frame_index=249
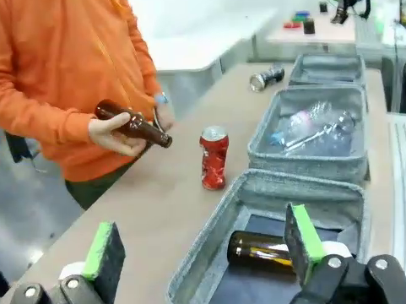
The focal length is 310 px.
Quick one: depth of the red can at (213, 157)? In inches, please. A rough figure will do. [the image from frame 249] 23
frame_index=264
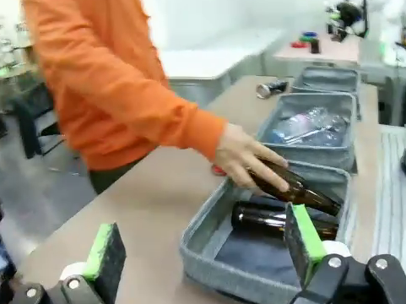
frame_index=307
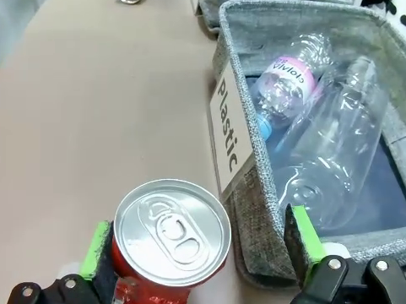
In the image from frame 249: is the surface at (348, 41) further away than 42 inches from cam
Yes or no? Yes
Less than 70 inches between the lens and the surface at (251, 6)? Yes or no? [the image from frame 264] No
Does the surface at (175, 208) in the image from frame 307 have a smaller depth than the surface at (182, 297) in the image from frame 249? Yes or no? Yes
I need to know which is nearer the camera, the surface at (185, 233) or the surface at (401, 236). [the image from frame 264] surface at (185, 233)
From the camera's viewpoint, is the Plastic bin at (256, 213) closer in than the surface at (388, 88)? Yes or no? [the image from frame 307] Yes
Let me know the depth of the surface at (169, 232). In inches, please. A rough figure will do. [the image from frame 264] 23
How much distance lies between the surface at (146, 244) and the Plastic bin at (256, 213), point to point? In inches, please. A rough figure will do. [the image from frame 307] 4
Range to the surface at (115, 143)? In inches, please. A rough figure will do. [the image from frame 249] 24
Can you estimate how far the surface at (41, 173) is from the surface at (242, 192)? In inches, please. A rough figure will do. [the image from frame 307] 8
